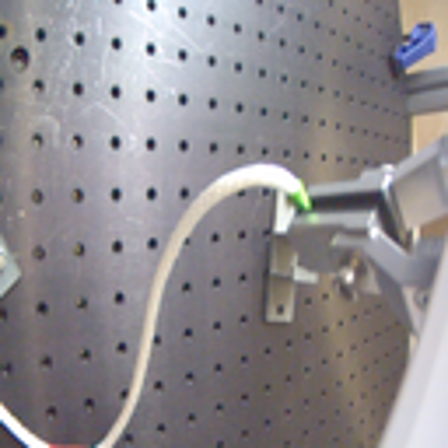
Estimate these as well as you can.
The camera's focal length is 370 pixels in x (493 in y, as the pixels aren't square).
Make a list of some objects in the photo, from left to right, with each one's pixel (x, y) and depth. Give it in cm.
metal bracket: [8, 271], 18.1 cm
metal bracket: [285, 274], 28.8 cm
blue plastic clip: [421, 40], 41.7 cm

